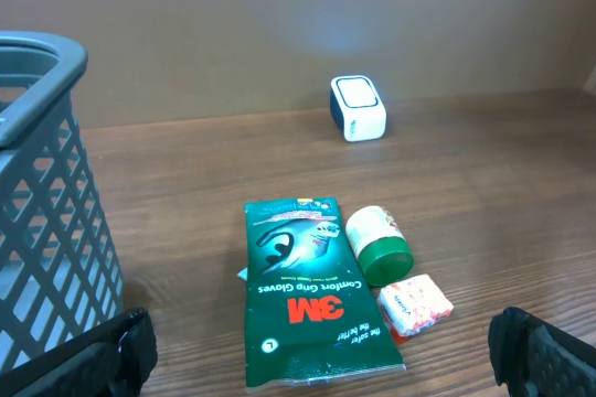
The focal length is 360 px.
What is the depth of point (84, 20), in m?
0.584
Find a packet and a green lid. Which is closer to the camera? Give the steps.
Packet: pixel (318, 338), depth ≈ 33.7 cm
Green lid: pixel (386, 257), depth ≈ 41.8 cm
Compare the depths: 33.7 < 41.8
Answer: packet
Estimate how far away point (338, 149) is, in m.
0.688
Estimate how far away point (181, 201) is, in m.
0.554
